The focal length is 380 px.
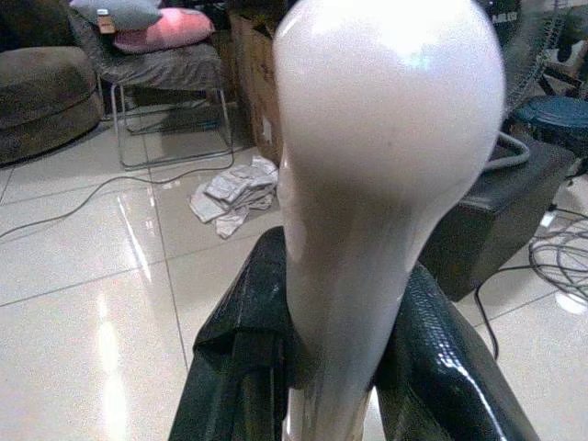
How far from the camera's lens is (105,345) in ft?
2.879

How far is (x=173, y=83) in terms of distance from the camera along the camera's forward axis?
1.312 meters

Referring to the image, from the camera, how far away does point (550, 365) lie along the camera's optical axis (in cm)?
81.2

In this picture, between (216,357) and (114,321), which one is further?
(114,321)

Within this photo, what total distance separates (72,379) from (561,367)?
3.496ft

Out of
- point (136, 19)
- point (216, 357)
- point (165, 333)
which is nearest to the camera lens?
point (216, 357)

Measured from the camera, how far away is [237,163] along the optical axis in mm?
1475

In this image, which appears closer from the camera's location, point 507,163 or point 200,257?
point 507,163

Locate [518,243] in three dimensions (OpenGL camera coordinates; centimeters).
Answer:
(59.6, -6.2, -100.2)

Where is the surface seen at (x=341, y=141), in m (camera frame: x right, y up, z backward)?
(0.007, 0.012, -0.057)

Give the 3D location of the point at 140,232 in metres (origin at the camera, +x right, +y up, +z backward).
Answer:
(-0.491, -0.038, -1.173)

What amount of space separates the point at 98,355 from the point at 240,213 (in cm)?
55.8

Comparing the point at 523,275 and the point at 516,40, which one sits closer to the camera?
the point at 516,40

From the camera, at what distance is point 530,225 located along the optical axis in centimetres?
99.0

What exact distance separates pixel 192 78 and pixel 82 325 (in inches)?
34.57

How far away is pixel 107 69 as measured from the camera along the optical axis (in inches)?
48.92

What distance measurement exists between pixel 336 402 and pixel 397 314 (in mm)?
24

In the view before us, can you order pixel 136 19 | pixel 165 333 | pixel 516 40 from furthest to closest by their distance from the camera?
pixel 136 19 > pixel 165 333 > pixel 516 40

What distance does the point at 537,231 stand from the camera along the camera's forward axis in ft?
3.645

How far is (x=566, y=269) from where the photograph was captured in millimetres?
1004

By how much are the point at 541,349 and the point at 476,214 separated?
0.352m

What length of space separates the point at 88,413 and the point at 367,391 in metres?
0.893

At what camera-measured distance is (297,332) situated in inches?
2.52
